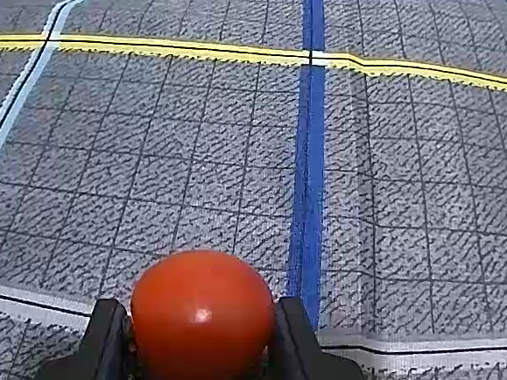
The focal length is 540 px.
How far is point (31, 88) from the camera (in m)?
0.189
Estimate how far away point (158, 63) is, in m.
0.193
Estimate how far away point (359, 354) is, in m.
0.120
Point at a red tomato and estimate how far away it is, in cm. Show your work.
Position in the image: (200, 308)
Edges: (133, 330), (273, 309)
Span in pixels = sqrt((273 - 133)^2 + (330 - 309)^2) = 142 px
Physical span ≈ 2.9 cm
Depth = focal length * physical span / span in pixels = 540 * 2.9 / 142 = 11.0 cm
